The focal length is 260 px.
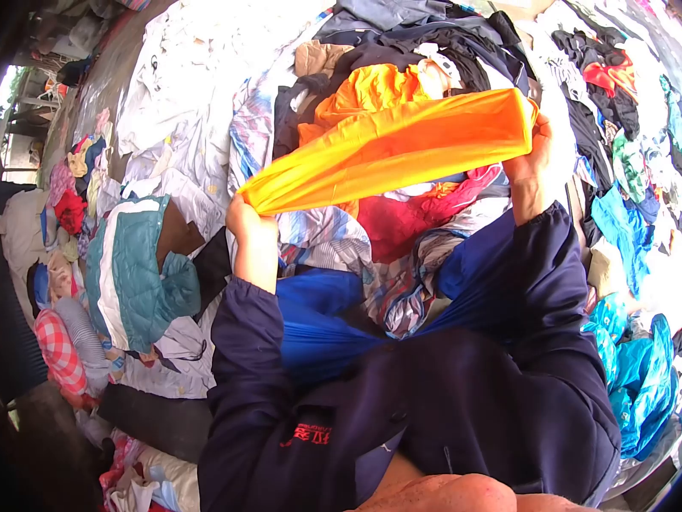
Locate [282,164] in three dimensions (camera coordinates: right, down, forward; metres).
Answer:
(-0.103, -0.157, 0.428)

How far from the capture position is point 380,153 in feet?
1.656

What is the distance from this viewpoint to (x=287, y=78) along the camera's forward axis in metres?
0.771

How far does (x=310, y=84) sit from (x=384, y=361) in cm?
85.4

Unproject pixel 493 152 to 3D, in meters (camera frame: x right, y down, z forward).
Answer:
(0.203, -0.136, 0.285)

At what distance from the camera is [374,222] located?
2.713 ft

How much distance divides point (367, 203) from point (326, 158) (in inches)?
16.96

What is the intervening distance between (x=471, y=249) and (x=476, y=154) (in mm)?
236

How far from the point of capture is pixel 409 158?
34.3cm

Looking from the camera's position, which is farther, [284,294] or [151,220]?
[151,220]

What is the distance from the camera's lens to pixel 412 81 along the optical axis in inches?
22.24

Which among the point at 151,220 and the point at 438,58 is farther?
the point at 151,220

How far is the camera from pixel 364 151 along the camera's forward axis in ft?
1.691

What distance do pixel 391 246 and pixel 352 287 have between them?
0.180 m

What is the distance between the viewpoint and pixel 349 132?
1.253 feet

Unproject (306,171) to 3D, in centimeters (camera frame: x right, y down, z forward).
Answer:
(-5.7, -13.9, 41.7)

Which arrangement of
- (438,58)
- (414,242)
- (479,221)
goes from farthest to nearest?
(414,242) > (479,221) > (438,58)

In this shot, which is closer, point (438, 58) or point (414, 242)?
point (438, 58)

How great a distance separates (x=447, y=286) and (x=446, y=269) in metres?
0.051

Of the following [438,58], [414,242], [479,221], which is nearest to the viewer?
[438,58]

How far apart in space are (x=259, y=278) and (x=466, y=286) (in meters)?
0.369

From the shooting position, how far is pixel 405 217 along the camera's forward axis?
0.779 meters

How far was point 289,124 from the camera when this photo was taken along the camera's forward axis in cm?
76.9
